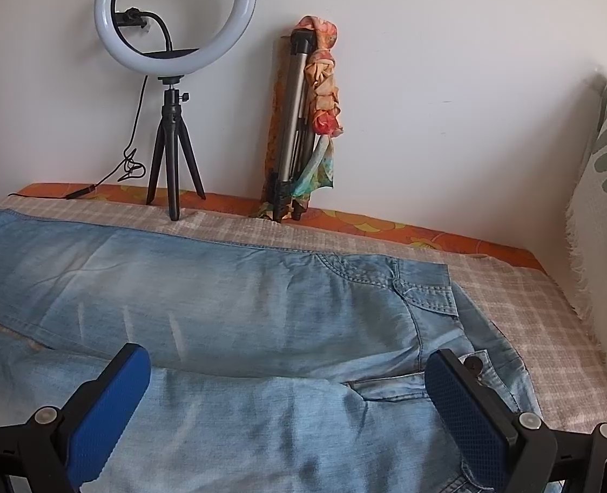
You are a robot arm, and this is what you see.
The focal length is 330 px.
Between the point at (364, 124) and the point at (60, 187), the one closer to the camera is the point at (364, 124).
The point at (558, 146) sits 47.5 centimeters from the camera.
The camera sees the point at (144, 182) at a depth of 61.0 centimeters.
Of the point at (20, 341) and the point at (124, 206), the shallower in depth is the point at (20, 341).
The camera is separated from the point at (270, 134) by 52.9 centimeters.
